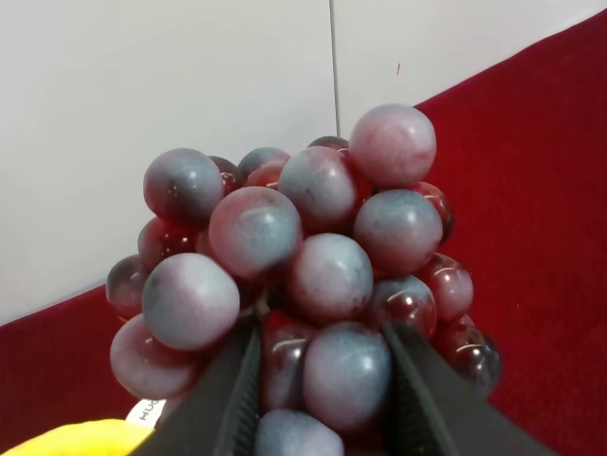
**Question:** how wide would u say the grape at pixel column 313, row 257 is
Report lengths in m.
**Answer:** 0.016

